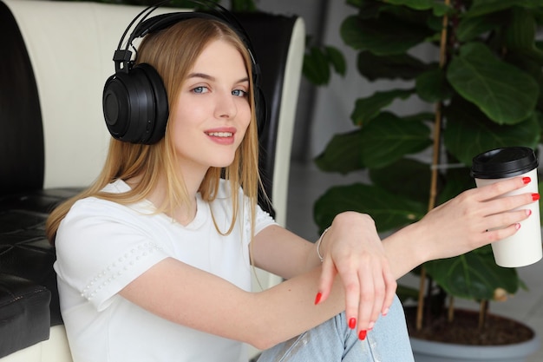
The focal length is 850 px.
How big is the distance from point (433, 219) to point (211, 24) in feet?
1.45

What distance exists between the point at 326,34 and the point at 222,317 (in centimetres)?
431

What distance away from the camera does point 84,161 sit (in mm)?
2121

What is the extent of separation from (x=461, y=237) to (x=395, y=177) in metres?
1.24

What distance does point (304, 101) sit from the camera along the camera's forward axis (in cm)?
536

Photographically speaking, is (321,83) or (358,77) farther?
(358,77)

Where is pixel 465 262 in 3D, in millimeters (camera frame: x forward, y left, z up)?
(2014, -461, -194)

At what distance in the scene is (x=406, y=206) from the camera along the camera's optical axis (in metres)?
2.10

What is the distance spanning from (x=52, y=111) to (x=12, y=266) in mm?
817

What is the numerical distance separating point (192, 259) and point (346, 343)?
0.27 m

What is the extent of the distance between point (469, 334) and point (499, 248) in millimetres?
1176

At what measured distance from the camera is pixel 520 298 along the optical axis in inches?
114

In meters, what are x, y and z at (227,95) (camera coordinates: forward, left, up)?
(1.22, 0.06, 0.12)

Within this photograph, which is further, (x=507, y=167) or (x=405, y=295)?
(x=405, y=295)

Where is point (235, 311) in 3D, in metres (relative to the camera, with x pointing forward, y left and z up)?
(1.07, 0.05, -0.16)

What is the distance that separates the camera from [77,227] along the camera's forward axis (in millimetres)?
1098

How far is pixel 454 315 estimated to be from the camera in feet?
7.55

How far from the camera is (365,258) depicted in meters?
0.96

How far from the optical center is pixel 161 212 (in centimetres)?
122

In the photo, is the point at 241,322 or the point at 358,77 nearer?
the point at 241,322

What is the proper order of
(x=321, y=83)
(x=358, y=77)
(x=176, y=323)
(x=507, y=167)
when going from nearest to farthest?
(x=507, y=167) → (x=176, y=323) → (x=321, y=83) → (x=358, y=77)

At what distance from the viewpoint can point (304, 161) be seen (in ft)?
17.9

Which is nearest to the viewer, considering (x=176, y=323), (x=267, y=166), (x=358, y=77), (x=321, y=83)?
(x=176, y=323)
